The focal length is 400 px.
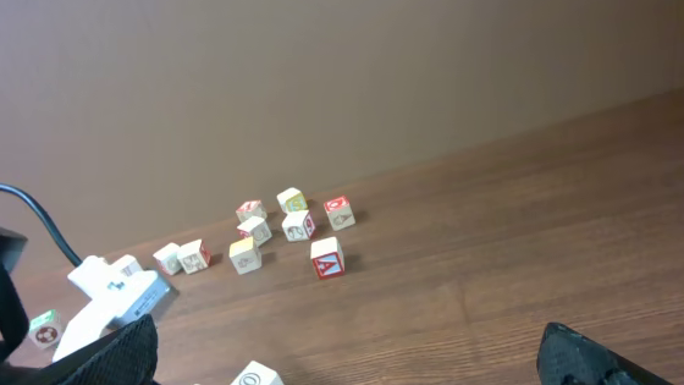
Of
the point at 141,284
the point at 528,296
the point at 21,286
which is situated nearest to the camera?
the point at 141,284

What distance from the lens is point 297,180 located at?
63.7 cm

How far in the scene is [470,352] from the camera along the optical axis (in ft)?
0.96

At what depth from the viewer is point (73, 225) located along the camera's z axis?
67.0 centimetres

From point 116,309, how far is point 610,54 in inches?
26.08

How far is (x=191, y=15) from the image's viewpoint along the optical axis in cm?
53.1

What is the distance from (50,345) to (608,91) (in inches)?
32.50

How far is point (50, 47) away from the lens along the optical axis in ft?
1.79

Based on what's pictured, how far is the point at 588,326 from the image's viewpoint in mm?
281

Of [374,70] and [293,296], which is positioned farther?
[374,70]

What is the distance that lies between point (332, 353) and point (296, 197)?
0.29 meters

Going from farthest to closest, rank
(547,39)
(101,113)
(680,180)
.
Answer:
1. (101,113)
2. (547,39)
3. (680,180)

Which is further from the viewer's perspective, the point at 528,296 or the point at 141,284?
the point at 528,296

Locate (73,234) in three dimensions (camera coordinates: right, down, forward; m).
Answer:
(-0.457, 0.071, 0.677)

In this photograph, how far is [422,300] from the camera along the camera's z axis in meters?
0.36

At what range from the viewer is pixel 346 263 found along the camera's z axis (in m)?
0.44

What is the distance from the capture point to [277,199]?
653mm

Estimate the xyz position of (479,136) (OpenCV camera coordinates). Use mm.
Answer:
(212, -86, 607)

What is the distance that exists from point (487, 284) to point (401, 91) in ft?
1.07

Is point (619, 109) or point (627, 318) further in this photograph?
point (619, 109)

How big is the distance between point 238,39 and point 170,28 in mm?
92

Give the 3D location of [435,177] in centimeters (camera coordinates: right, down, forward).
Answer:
(13.3, -2.1, 56.1)

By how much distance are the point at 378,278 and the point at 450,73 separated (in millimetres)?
327
